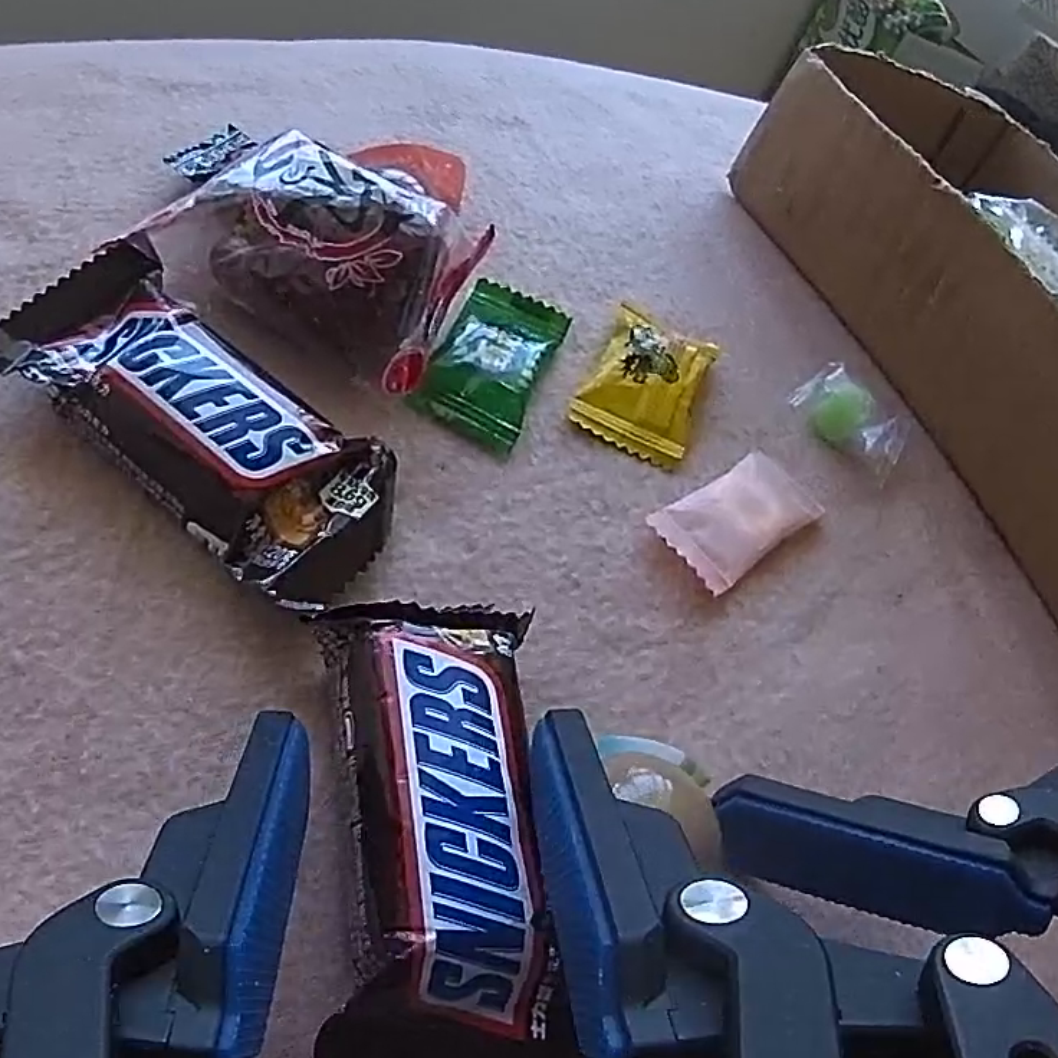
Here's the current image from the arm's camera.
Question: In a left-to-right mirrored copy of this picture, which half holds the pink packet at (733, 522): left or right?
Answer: Left.

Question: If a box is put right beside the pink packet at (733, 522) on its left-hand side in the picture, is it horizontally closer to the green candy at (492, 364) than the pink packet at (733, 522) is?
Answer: Yes.

